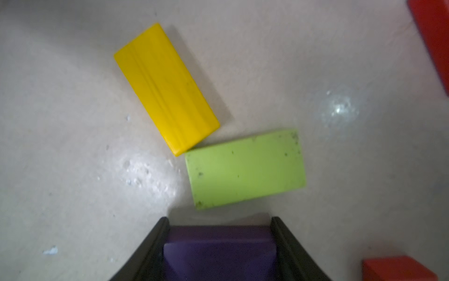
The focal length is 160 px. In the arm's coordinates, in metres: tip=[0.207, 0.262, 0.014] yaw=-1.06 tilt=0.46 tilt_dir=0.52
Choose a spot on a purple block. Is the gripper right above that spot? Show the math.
Purple block: pixel (206, 253)
Where the gripper would land: (223, 229)
Gap right in the picture ≈ -0.009 m
Gap up in the picture ≈ -0.003 m
Picture right, in the arm's axes = (cos(yaw), sin(yaw)) = (cos(-1.06), sin(-1.06)) = (0.489, -0.872)
Picture up, in the arm's axes = (-sin(yaw), cos(yaw)) = (0.872, 0.489)
Move = gap right * picture right + gap up * picture up = -0.009 * (0.489, -0.872) + (-0.003) * (0.872, 0.489) = (-0.007, 0.006) m
Target = tip + move = (0.207, 0.262) + (-0.007, 0.006) = (0.200, 0.268) m
Distance to move = sqrt((-0.007)^2 + 0.006^2) = 0.009 m
Lined up (within 0.02 m)? 0.009 < 0.02, so yes
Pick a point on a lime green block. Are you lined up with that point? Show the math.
Lime green block: pixel (255, 167)
Where the gripper would land: (223, 229)
Gap right in the picture ≈ 0.017 m
Gap up in the picture ≈ 0.038 m
Picture right, in the arm's axes = (cos(yaw), sin(yaw)) = (cos(-1.06), sin(-1.06)) = (0.489, -0.872)
Picture up, in the arm's axes = (-sin(yaw), cos(yaw)) = (0.872, 0.489)
Move = gap right * picture right + gap up * picture up = 0.017 * (0.489, -0.872) + 0.038 * (0.872, 0.489) = (0.041, 0.004) m
Target = tip + move = (0.207, 0.262) + (0.041, 0.004) = (0.248, 0.266) m
Distance to move = sqrt(0.041^2 + 0.004^2) = 0.041 m
Lined up (within 0.02 m)? 0.041 >= 0.02, so no
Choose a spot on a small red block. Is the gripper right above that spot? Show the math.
Small red block: pixel (395, 268)
Where the gripper would land: (223, 229)
Gap right in the picture ≈ 0.103 m
Gap up in the picture ≈ -0.020 m
Picture right, in the arm's axes = (cos(yaw), sin(yaw)) = (cos(-1.06), sin(-1.06)) = (0.489, -0.872)
Picture up, in the arm's axes = (-sin(yaw), cos(yaw)) = (0.872, 0.489)
Move = gap right * picture right + gap up * picture up = 0.103 * (0.489, -0.872) + (-0.020) * (0.872, 0.489) = (0.033, -0.100) m
Target = tip + move = (0.207, 0.262) + (0.033, -0.100) = (0.240, 0.162) m
Distance to move = sqrt(0.033^2 + (-0.100)^2) = 0.105 m
Lined up (within 0.02 m)? 0.105 >= 0.02, so no
